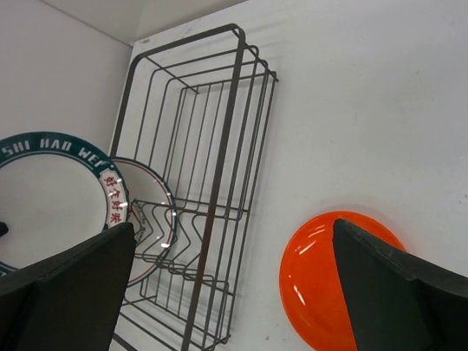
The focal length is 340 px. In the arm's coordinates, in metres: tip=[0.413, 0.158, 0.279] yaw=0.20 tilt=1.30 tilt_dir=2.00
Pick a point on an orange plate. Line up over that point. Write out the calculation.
Orange plate: pixel (326, 285)
Going straight down, the gripper lands at: (410, 267)
Offset right in the picture ≈ -0.089 m
Offset up in the picture ≈ -0.013 m
Picture right, in the arm's axes = (cos(yaw), sin(yaw)) = (cos(0.20), sin(0.20)) = (0.980, 0.199)
Picture up, in the arm's axes = (-sin(yaw), cos(yaw)) = (-0.199, 0.980)
Move = offset right × picture right + offset up × picture up = -0.089 × (0.980, 0.199) + (-0.013) × (-0.199, 0.980) = (-0.085, -0.030) m
New position = tip + move = (0.413, 0.158) + (-0.085, -0.030) = (0.328, 0.128) m
Distance to move = √((-0.085)² + (-0.030)²) = 0.090 m
Lined up already (within 0.02 m)? 0.090 ≥ 0.02, so no
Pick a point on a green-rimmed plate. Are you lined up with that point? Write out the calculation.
Green-rimmed plate: pixel (35, 190)
Going straight down, the gripper lands at: (410, 267)
Offset right in the picture ≈ -0.351 m
Offset up in the picture ≈ 0.103 m
Picture right, in the arm's axes = (cos(yaw), sin(yaw)) = (cos(0.20), sin(0.20)) = (0.980, 0.199)
Picture up, in the arm's axes = (-sin(yaw), cos(yaw)) = (-0.199, 0.980)
Move = offset right × picture right + offset up × picture up = -0.351 × (0.980, 0.199) + 0.103 × (-0.199, 0.980) = (-0.364, 0.031) m
New position = tip + move = (0.413, 0.158) + (-0.364, 0.031) = (0.049, 0.189) m
Distance to move = √((-0.364)² + 0.031²) = 0.365 m
Lined up (within 0.02 m)? 0.365 ≥ 0.02, so no
